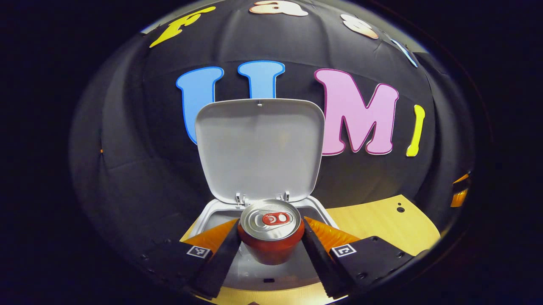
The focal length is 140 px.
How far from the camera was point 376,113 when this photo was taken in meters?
0.34

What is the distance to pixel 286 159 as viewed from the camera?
0.22 metres

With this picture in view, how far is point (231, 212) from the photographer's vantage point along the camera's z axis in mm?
242

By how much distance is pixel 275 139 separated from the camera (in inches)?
7.92

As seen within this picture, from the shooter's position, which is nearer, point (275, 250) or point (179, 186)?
point (275, 250)

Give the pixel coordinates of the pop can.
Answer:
[271, 231]

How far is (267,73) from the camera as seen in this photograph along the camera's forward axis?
1.009ft

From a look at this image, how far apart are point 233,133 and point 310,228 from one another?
169 mm

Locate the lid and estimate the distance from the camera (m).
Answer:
(258, 148), 0.206 m

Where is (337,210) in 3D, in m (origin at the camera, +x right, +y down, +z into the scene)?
(0.312, 0.291, 0.546)

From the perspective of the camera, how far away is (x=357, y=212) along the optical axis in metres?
0.50

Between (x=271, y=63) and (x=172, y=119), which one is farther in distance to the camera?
(x=172, y=119)

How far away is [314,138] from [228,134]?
0.13m

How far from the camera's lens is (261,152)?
0.21 metres

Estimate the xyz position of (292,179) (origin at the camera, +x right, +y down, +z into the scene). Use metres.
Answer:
(0.037, 0.046, 0.234)

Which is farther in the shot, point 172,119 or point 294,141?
point 172,119

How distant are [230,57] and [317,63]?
25.2 centimetres

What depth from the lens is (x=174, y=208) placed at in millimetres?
540

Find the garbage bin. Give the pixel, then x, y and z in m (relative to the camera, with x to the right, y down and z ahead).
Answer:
(211, 212), at (-0.107, 0.113, 0.206)

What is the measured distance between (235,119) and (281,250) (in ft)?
0.61
